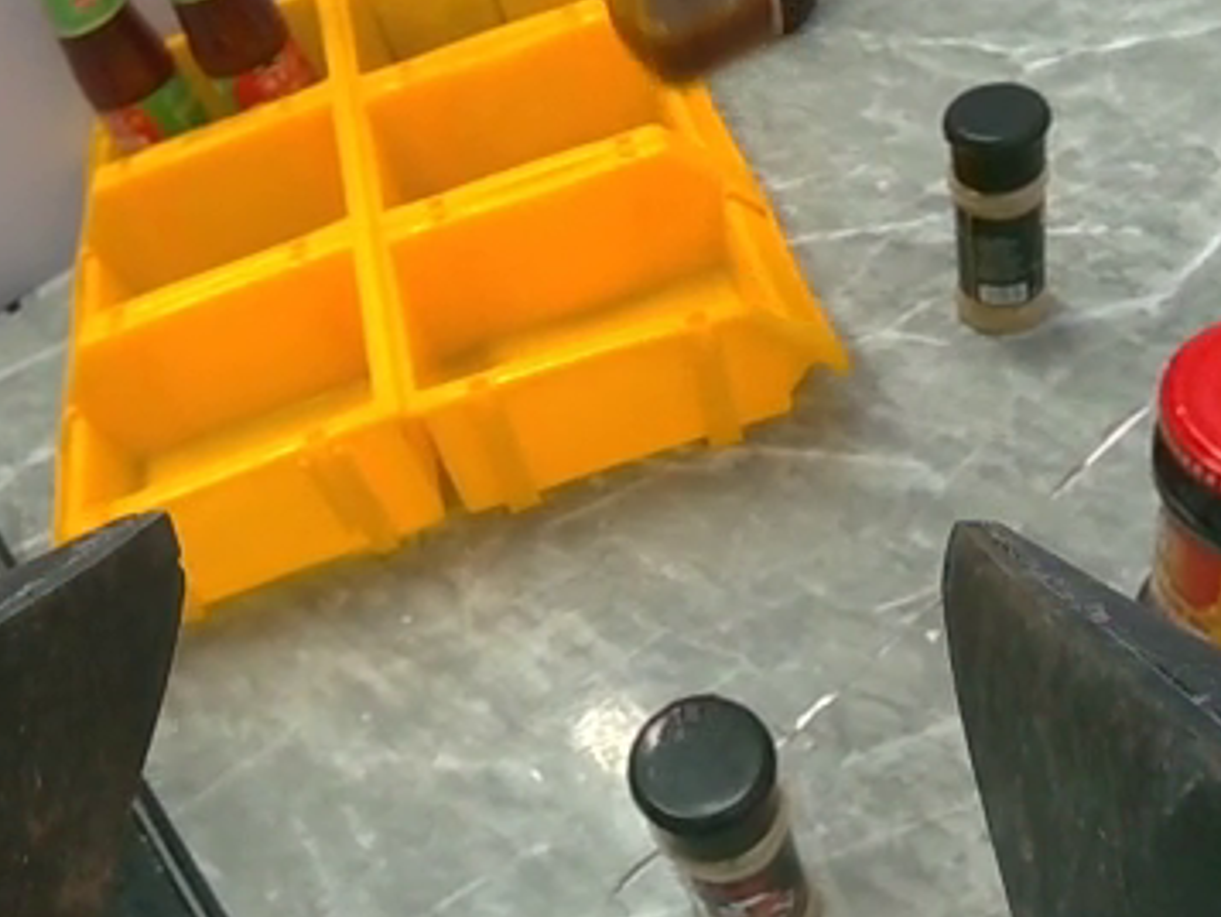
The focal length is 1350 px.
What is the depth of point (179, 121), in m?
0.733
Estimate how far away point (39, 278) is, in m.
0.824
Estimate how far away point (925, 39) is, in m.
0.738
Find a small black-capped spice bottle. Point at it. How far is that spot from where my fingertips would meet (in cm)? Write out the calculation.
Where the fingertips would meet: at (551, 551), depth: about 14.9 cm
Small black-capped spice bottle: at (699, 764), depth: about 36.1 cm
Ahead = object depth - fingertip depth = 36.1 - 14.9 = 21.2 cm
Right of the fingertips: about 3.2 cm
Down from the fingertips: about 8.4 cm
Distance = sqrt(ahead^2 + right^2 + down^2) = sqrt(21.2^2 + 3.2^2 + 8.4^2) = 23.0 cm
